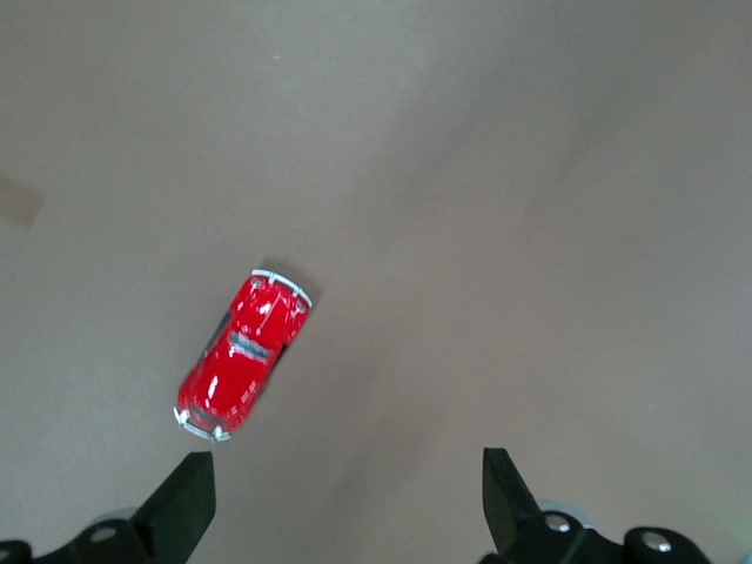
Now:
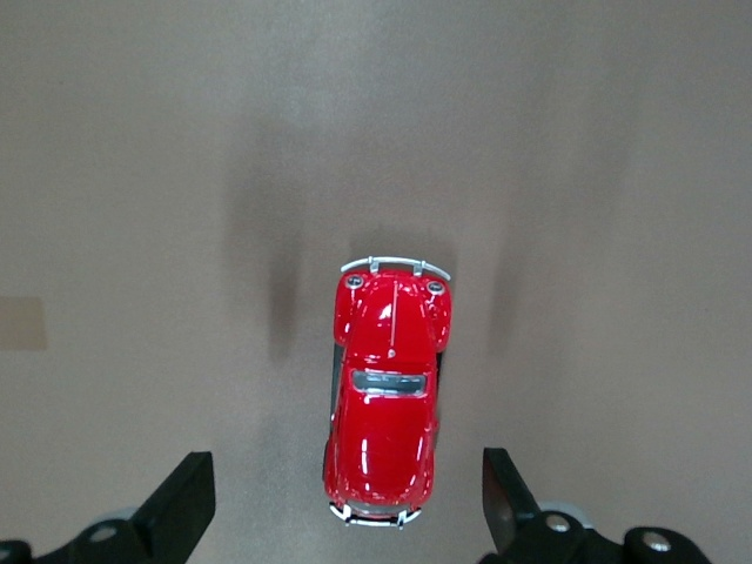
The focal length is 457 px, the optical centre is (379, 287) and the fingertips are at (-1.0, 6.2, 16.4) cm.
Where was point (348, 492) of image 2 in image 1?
[192, 402]
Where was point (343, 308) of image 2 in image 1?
[243, 294]
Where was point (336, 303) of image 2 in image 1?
[240, 290]
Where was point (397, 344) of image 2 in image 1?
[264, 329]
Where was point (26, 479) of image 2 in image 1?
out of view
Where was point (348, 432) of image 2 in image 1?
[210, 368]
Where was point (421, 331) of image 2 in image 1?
[280, 328]
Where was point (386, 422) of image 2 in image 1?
[236, 370]
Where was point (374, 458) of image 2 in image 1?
[218, 389]
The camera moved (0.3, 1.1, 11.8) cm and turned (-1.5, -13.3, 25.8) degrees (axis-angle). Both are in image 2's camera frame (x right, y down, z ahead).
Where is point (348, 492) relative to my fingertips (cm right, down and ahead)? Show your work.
Same point in image 1: (192, 402)
Lens distortion: small
Corrected for the turn = (192, 402) rotated by (1.5, 13.3, -25.8) degrees = (365, 427)
Disparity in y = 427 - 492 = -65 px
Pixels from centre = 427 - 287 = 140 px
Depth = (focal length × move down - pixels from centre × move ahead) / disparity = (457 × 1.1 - 140 × 11.8) / (-65) = (502.7 - 1652) / (-65) = -1149.3 / (-65) = 17.7 cm
Right of the camera = (x - centre x) × depth / focal length = (348 - 379) × 17.7 / 457 = -1.2 cm
Down from the camera = (y - centre y) × depth / focal length = (492 - 287) × 17.7 / 457 = 7.9 cm
From the fingertips = (right, down, depth) - fingertips = (-1.2, 7.9, 17.7) - (-1.0, 6.2, 16.4) = (-0.2, 1.7, 1.3) cm
Between the fingers? no
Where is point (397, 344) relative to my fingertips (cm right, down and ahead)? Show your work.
Same point in image 1: (264, 329)
Lens distortion: small
Corrected for the turn = (264, 329) rotated by (1.5, 13.3, -25.8) degrees = (395, 338)
Disparity in y = 338 - 344 = -6 px, too small to triangulate
Estimated depth ≈ 17.1 cm
Right of the camera = (x - centre x) × depth / focal length = (397 - 379) × 17.1 / 457 = 0.7 cm
Down from the camera = (y - centre y) × depth / focal length = (344 - 287) × 17.1 / 457 = 2.1 cm
From the fingertips = (right, down, depth) - fingertips = (0.7, 2.1, 17.1) - (-1.0, 6.2, 16.4) = (1.7, -4.1, 0.7) cm
Between the fingers? no
